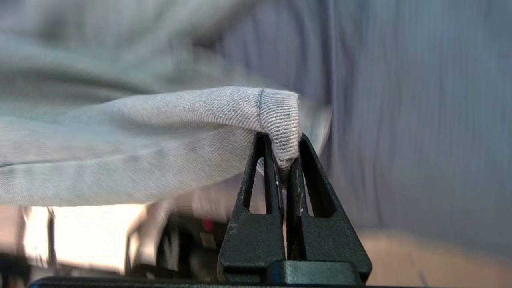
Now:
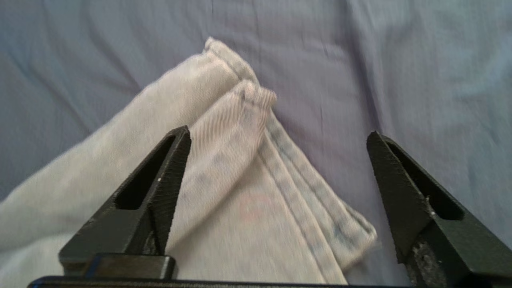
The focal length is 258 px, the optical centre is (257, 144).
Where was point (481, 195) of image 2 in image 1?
out of view
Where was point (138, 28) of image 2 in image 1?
out of view
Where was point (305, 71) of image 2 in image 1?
out of view
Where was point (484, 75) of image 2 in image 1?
out of view
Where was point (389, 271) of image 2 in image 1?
out of view
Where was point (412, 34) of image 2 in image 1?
out of view
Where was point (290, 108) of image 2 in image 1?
out of view
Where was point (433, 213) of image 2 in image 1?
on the gripper
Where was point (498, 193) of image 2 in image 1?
out of view
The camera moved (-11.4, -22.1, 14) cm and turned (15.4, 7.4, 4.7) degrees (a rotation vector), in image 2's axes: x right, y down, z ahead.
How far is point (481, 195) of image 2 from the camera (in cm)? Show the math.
Match in image 1: out of view, so can't triangulate
Depth by eye ~ 20.0 cm
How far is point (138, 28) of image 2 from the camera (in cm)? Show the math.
Match in image 1: out of view, so can't triangulate
Depth by eye ~ 34.9 cm
